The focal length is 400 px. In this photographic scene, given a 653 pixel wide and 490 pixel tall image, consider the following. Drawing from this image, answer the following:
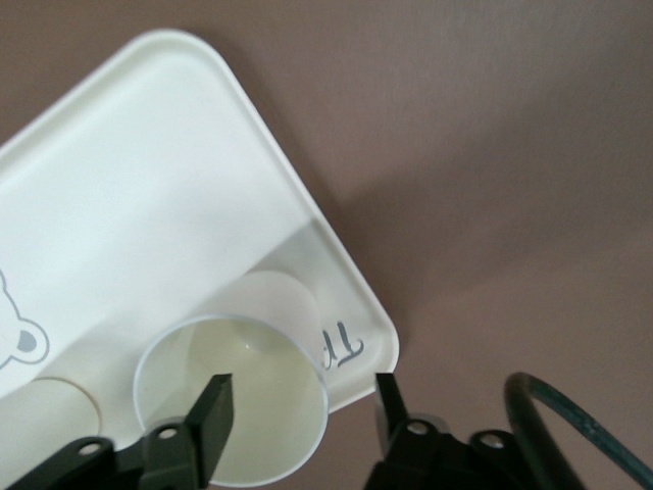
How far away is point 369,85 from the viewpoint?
0.659ft

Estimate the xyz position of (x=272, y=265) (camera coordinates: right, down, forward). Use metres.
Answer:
(-0.031, 0.011, 0.223)

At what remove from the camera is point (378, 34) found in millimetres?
195

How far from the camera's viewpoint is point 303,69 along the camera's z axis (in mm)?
201

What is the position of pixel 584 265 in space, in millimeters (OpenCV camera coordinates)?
(143, 11, 219)

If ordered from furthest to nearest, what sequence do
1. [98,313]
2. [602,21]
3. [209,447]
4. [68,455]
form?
1. [98,313]
2. [602,21]
3. [209,447]
4. [68,455]

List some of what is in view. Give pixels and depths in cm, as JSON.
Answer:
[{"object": "cup", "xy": [255, 407], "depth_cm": 19.4}, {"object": "tray", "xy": [134, 184], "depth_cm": 21.4}]

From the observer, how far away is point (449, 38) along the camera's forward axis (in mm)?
194

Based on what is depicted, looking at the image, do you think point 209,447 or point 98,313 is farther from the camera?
point 98,313

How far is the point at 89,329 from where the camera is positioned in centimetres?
23.8

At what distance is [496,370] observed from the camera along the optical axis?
0.238m

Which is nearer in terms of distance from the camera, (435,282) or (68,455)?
(68,455)

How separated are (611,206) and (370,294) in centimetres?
13.8

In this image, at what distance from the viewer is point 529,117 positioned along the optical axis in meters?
0.201

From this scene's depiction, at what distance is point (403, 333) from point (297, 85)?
5.96 inches

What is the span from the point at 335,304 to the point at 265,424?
74mm

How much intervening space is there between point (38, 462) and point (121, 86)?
220mm

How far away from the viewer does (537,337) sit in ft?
0.760
